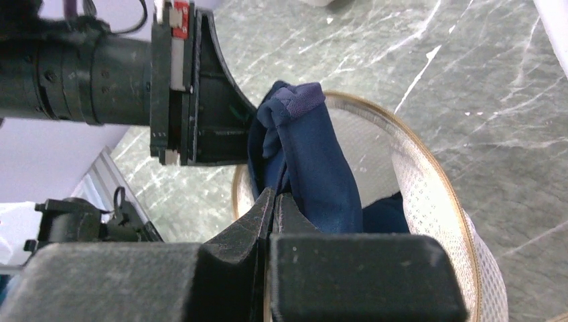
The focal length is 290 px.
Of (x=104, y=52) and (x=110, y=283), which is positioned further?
(x=104, y=52)

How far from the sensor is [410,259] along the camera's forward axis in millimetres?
32

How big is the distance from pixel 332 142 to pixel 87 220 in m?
0.391

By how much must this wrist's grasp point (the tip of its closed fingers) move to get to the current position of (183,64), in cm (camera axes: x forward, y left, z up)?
(2.1, 5.7, 7.5)

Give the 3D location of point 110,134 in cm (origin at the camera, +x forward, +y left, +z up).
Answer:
(65.1, 40.3, 5.7)

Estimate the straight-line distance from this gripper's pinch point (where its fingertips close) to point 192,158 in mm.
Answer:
76

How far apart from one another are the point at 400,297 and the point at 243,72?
517mm

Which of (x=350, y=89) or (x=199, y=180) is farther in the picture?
(x=199, y=180)

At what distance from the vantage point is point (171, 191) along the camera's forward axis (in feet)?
1.603

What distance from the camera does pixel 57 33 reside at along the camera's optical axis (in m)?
0.160

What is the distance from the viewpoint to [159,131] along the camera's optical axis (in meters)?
0.173

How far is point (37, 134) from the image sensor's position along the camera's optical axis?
1.835 feet

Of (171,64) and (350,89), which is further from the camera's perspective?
(350,89)

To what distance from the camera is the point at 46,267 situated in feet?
0.104

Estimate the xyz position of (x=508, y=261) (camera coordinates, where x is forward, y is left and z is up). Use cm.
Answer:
(24.0, -18.3, -8.5)

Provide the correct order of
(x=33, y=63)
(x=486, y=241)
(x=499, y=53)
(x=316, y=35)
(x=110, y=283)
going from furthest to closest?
(x=316, y=35), (x=499, y=53), (x=486, y=241), (x=33, y=63), (x=110, y=283)

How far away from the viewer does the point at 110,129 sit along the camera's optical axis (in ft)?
2.122

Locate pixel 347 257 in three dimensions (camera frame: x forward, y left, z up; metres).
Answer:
(0.032, -0.007, -0.011)

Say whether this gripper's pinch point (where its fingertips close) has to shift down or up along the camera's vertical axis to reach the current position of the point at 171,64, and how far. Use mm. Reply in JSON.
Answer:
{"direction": "up", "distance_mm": 74}

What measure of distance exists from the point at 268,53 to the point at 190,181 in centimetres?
25.2

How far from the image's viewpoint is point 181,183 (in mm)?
483

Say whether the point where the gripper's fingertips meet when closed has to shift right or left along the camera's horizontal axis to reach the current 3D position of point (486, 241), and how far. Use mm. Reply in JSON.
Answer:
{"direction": "right", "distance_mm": 179}

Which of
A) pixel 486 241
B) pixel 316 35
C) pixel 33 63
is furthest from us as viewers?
pixel 316 35

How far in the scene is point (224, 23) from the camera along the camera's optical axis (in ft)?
1.984

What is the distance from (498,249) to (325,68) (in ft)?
0.982

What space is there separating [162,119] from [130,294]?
0.520 ft

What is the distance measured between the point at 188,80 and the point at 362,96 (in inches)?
9.95
